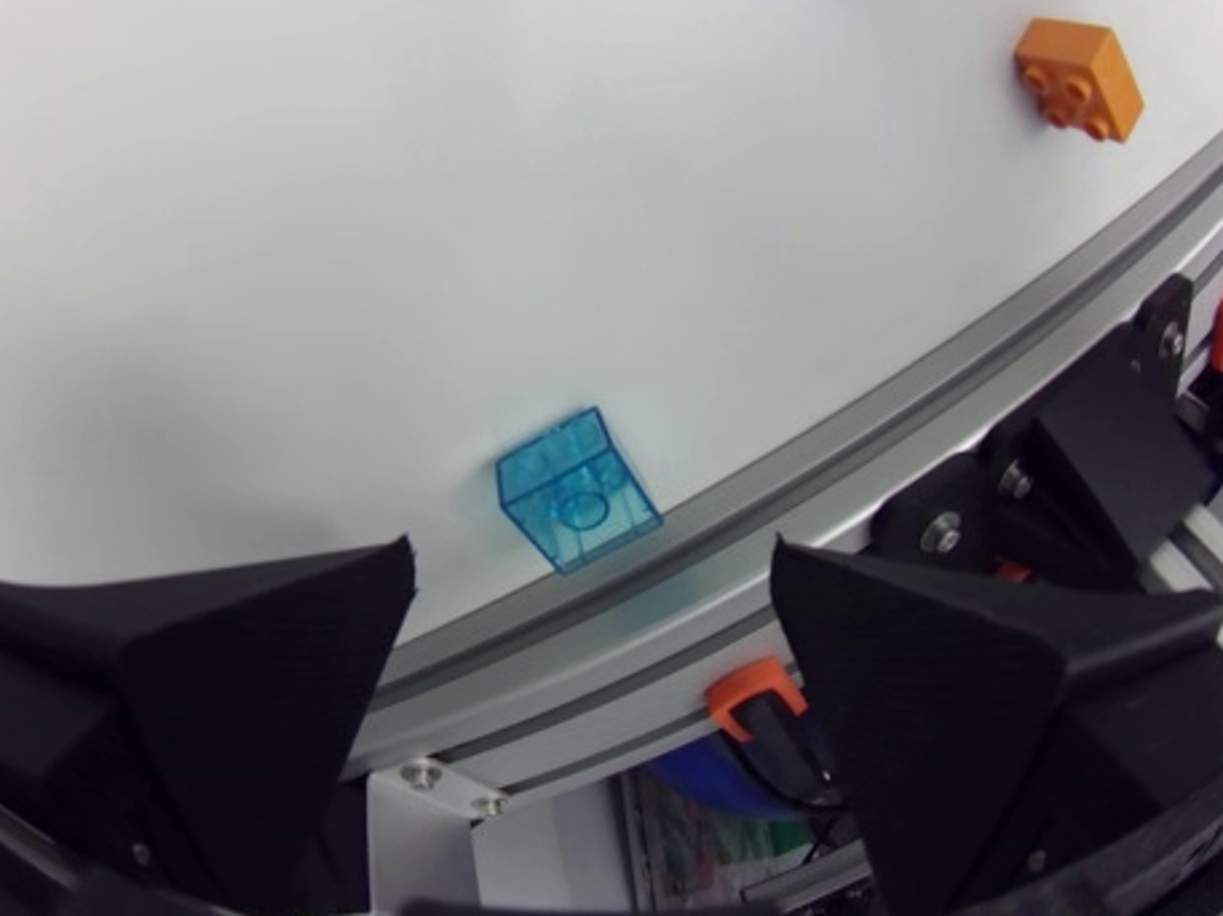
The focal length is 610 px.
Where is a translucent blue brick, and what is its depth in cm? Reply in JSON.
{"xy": [579, 488], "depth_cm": 15.7}
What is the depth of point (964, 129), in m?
0.139
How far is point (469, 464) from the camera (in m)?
0.164
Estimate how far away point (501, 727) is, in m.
0.168
